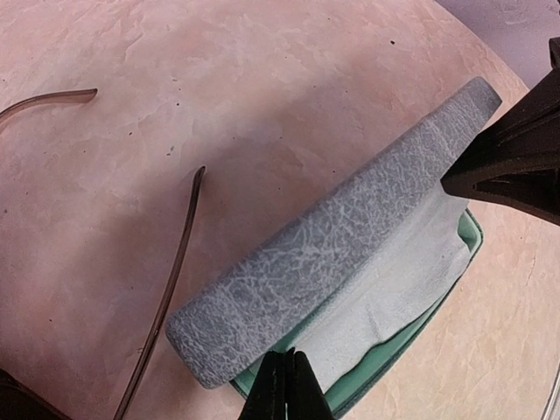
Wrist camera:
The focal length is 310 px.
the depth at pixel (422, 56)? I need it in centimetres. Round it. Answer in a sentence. Judging by eye, pixel (422, 56) is 23 cm from the camera.
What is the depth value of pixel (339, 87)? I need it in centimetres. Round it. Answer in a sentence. The photo places pixel (339, 87) at a depth of 19 cm.
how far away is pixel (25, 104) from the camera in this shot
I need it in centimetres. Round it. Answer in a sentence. The camera is separated from pixel (25, 104) by 14 cm.
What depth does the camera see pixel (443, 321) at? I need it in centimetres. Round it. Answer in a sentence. From the lens, pixel (443, 321) is about 16 cm away.
